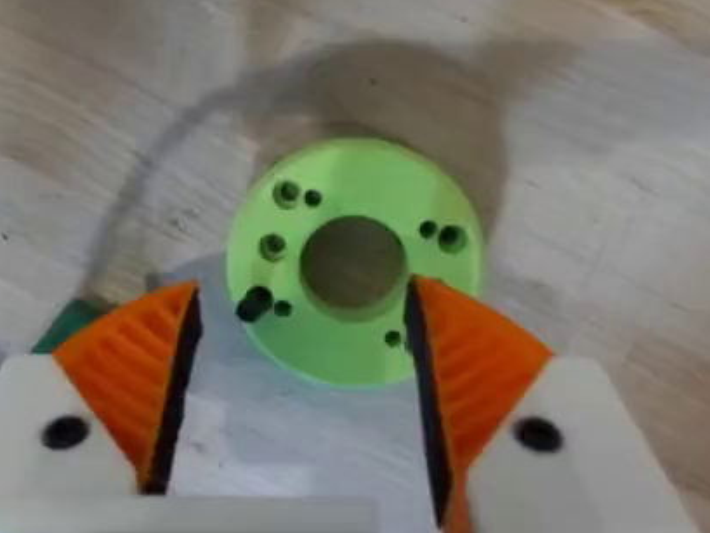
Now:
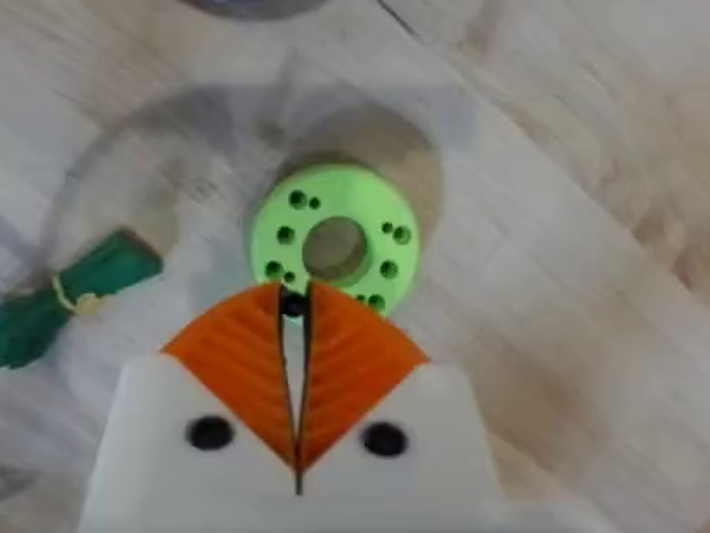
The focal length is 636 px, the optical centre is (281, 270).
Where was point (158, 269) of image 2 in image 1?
hidden
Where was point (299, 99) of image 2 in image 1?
[279, 64]
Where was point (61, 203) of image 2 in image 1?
[7, 276]
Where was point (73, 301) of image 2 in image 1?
hidden
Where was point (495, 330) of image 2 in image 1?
[664, 341]
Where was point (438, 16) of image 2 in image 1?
out of view
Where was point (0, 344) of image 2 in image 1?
out of view
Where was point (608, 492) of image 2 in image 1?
out of view
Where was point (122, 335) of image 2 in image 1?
hidden
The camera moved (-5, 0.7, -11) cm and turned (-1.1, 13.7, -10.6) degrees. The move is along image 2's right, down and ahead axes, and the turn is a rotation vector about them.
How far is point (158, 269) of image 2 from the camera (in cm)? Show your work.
In image 1: hidden, so can't triangulate
Depth ≈ 33.1 cm
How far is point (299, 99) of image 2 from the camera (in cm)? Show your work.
In image 1: (279, 64)
Lens distortion: small
Corrected for the turn = (279, 64) rotated by (1.1, -13.7, 10.6) degrees = (165, 35)
Shift in x = 165 − 299 = -134 px
Pixels from centre = 165 − 281 = -116 px
Depth = (focal length × move right − pixels from centre × move ahead) / shift = (636 × (-5) − (-116) × (-11)) / (-134) = (-3180 − 1276) / (-134) = -4456 / (-134) = 33.3 cm
